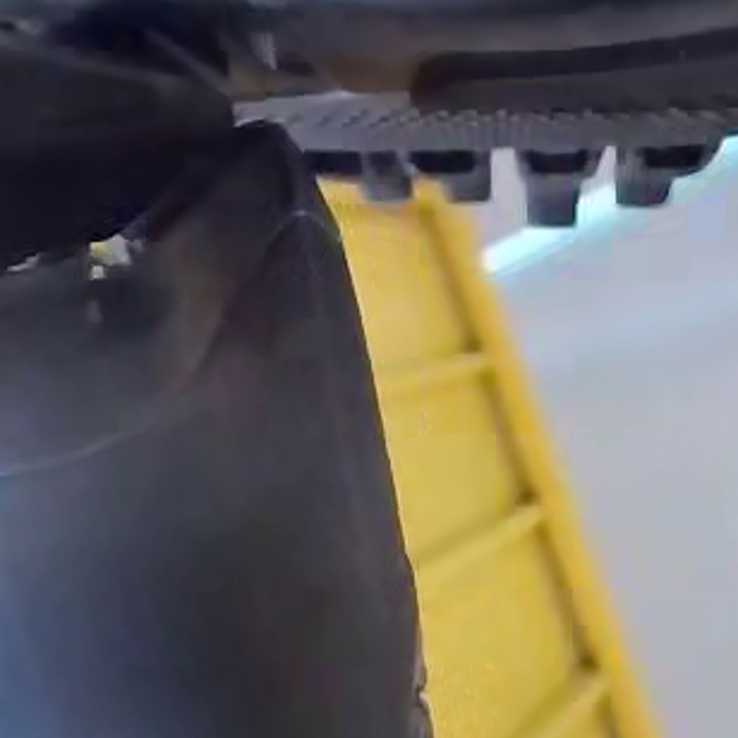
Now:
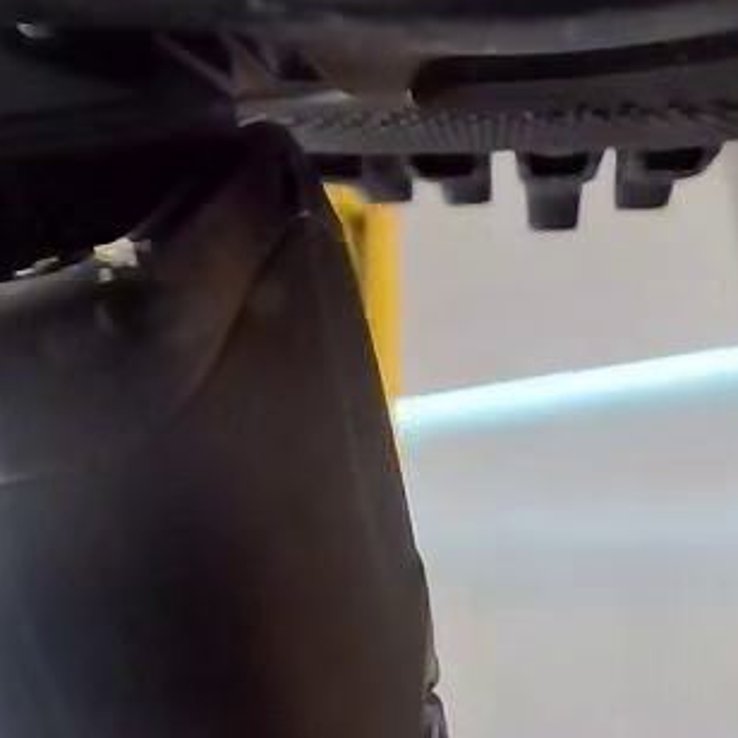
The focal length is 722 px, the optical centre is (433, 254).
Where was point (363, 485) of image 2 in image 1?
on the gripper
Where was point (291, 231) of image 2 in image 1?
on the gripper
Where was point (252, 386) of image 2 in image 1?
on the gripper
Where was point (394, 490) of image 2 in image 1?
on the gripper
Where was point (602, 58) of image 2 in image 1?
on the gripper
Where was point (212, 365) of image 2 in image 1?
on the gripper
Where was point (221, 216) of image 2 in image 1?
on the gripper
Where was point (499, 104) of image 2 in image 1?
on the gripper
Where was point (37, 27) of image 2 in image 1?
on the gripper
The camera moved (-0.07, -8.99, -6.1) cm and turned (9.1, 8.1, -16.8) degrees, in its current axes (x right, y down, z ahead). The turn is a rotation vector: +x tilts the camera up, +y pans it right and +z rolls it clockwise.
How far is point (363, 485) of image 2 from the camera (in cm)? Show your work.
Same point in image 1: it moves with the camera, so can't triangulate
Depth ~ 7.5 cm
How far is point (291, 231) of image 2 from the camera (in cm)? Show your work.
Same point in image 1: it moves with the camera, so can't triangulate
Depth ~ 6.8 cm
